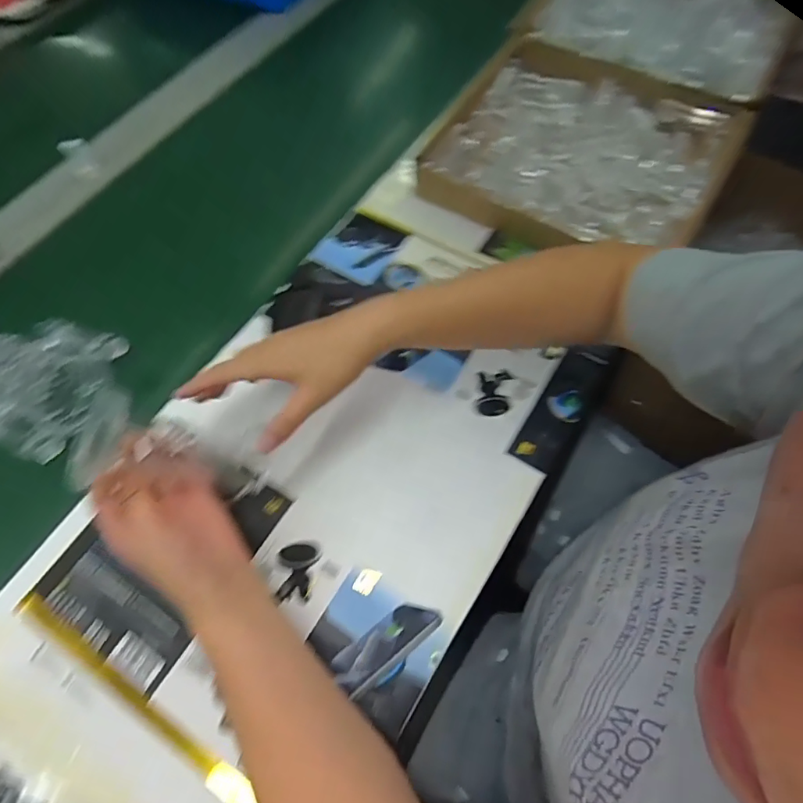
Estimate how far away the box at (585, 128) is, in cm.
58.3
